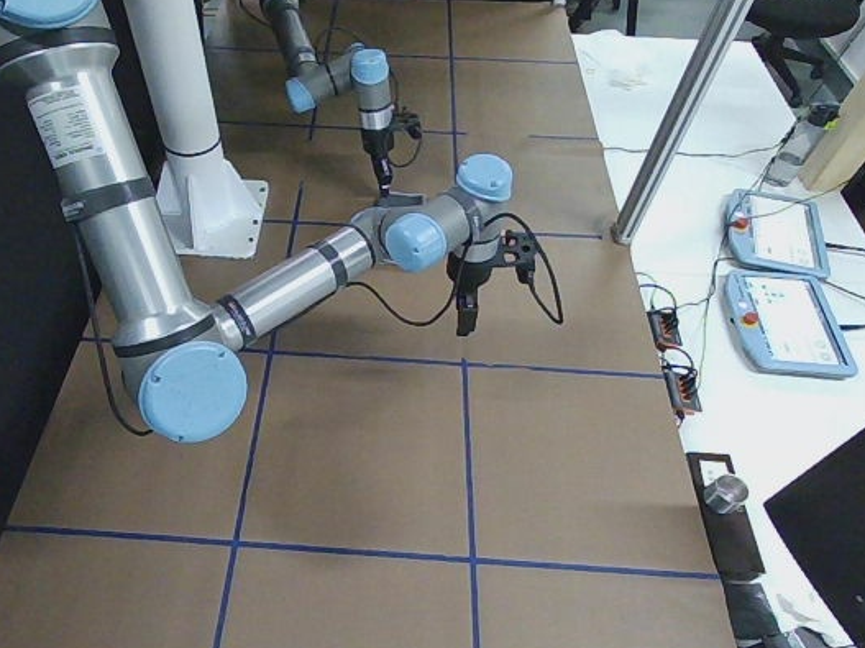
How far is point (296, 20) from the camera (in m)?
1.476
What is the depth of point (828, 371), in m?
1.325
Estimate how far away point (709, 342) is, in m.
1.399
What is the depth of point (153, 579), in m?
0.986
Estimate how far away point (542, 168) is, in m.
1.613
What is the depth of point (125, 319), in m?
0.646
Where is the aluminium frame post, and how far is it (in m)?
(688, 107), 1.142 m
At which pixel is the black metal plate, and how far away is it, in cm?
(736, 550), 105.5 cm
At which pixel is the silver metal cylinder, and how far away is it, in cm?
(727, 492), 109.4 cm
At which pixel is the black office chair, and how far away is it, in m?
(790, 28), 3.063 m
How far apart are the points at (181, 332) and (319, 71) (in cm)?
98.8
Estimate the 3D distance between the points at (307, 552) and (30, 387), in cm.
70.6
